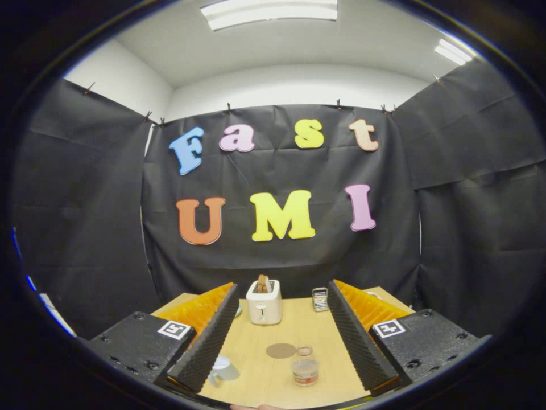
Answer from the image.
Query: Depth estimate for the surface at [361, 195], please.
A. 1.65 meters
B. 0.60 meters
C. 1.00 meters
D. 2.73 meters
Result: C
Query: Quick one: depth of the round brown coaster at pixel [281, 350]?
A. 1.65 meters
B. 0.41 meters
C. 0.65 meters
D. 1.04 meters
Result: B
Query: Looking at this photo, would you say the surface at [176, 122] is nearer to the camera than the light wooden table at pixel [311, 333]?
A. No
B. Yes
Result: A
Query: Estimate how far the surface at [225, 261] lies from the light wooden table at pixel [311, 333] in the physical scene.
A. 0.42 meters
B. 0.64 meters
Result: B
